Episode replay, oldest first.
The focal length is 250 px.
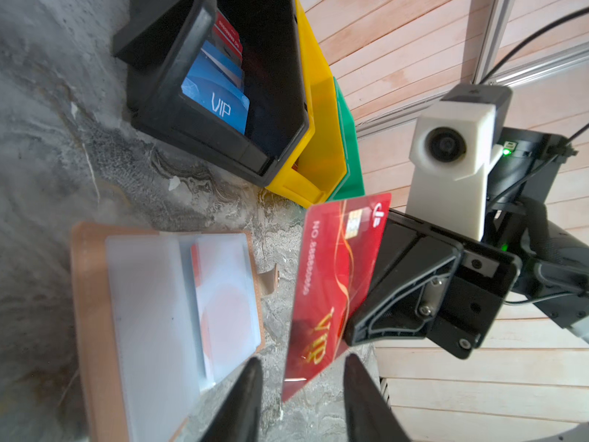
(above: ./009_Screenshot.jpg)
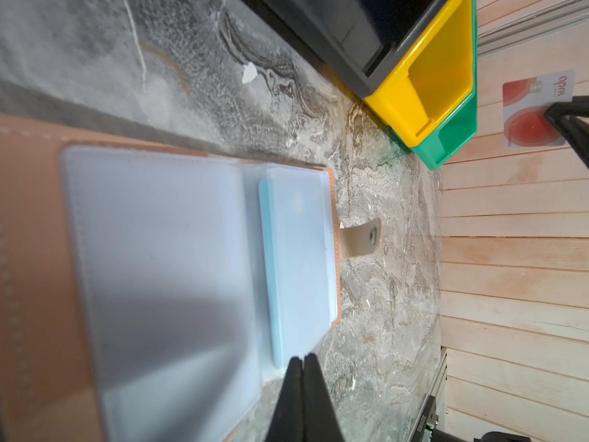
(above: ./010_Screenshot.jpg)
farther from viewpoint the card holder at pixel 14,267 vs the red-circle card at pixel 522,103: The red-circle card
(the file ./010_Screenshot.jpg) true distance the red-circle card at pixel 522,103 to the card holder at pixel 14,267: 39.9 cm
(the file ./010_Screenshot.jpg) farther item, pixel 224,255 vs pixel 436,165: Pixel 436,165
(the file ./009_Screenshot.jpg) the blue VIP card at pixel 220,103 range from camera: 21.0 cm
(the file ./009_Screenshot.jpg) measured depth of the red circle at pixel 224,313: 18.4 cm
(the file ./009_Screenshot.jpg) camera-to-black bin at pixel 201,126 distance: 16.1 cm
